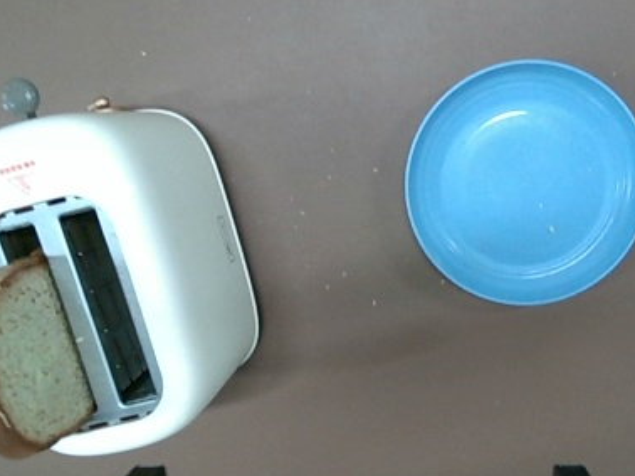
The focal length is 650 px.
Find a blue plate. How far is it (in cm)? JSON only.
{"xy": [530, 167], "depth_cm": 54.1}
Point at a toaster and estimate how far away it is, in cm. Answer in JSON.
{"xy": [113, 190], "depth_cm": 39.7}
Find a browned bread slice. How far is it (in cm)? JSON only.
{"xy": [12, 359], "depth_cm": 36.4}
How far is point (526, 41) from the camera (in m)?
0.53
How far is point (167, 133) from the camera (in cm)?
47.4
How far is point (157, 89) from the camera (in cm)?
54.2
